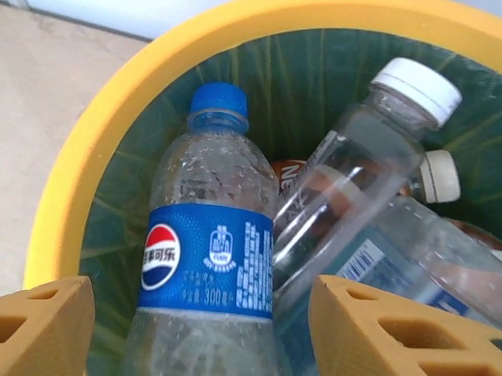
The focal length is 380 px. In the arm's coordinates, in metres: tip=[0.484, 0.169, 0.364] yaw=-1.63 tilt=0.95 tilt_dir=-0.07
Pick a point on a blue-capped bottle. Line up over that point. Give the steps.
Blue-capped bottle: at (207, 245)
Where the gripper would land: (200, 313)
Error right in the image: about 0.002 m
Error up in the image: about 0.024 m
Image right, in the arm's axes = (cos(yaw), sin(yaw)) = (cos(-1.63), sin(-1.63)) = (-0.059, -0.998)
Image up, in the arm's axes = (-sin(yaw), cos(yaw)) = (0.998, -0.059)
Move = error right * image right + error up * image up = 0.002 * (-0.059, -0.998) + 0.024 * (0.998, -0.059) = (0.024, -0.003) m
Target = tip + move = (0.484, 0.169) + (0.024, -0.003) = (0.508, 0.166) m
Distance to move = sqrt(0.024^2 + (-0.003)^2) = 0.024 m
Lined up before the move (within 0.02 m)? 0.024 >= 0.02, so no
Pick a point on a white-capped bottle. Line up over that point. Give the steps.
White-capped bottle: at (357, 159)
Where the gripper would land: (200, 313)
Error right in the image: about 0.076 m
Error up in the image: about 0.072 m
Image right, in the arm's axes = (cos(yaw), sin(yaw)) = (cos(-1.63), sin(-1.63)) = (-0.059, -0.998)
Image up, in the arm's axes = (-sin(yaw), cos(yaw)) = (0.998, -0.059)
Move = error right * image right + error up * image up = 0.076 * (-0.059, -0.998) + 0.072 * (0.998, -0.059) = (0.067, -0.080) m
Target = tip + move = (0.484, 0.169) + (0.067, -0.080) = (0.551, 0.089) m
Distance to move = sqrt(0.067^2 + (-0.080)^2) = 0.104 m
Lined up before the move (within 0.02 m)? 0.104 >= 0.02, so no
